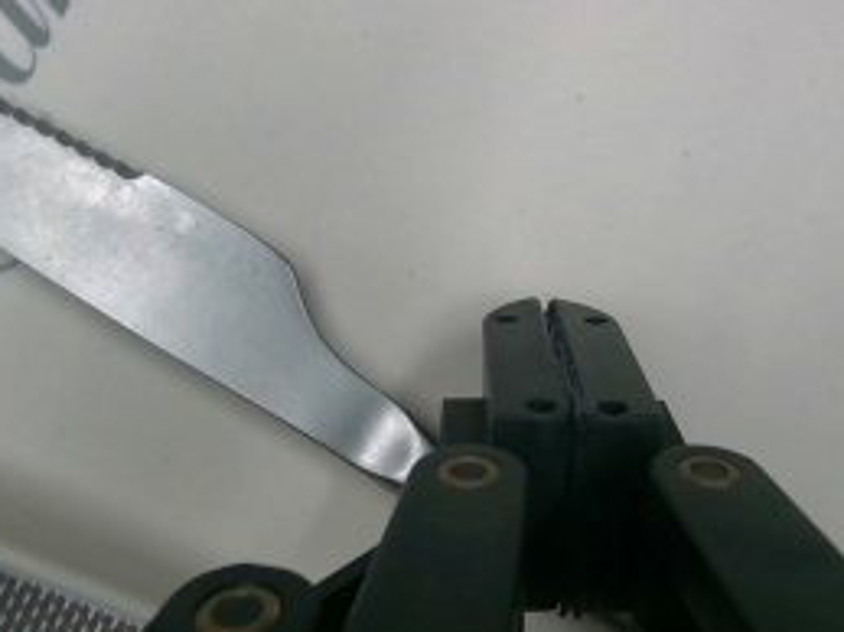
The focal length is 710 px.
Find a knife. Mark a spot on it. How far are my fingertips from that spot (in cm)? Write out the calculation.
Where the fingertips would meet: at (526, 360), depth ≈ 10.8 cm
Knife: at (154, 245), depth ≈ 10.5 cm
Ahead = object depth - fingertip depth = 10.5 - 10.8 = -0.3 cm
Right of the fingertips ≈ -5.5 cm
Down from the fingertips ≈ -1.7 cm
Distance = sqrt(ahead^2 + right^2 + down^2) = sqrt((-0.3)^2 + (-5.5)^2 + (-1.7)^2) = 5.8 cm
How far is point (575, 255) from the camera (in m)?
0.11
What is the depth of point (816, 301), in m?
0.12
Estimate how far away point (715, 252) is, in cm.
11.5
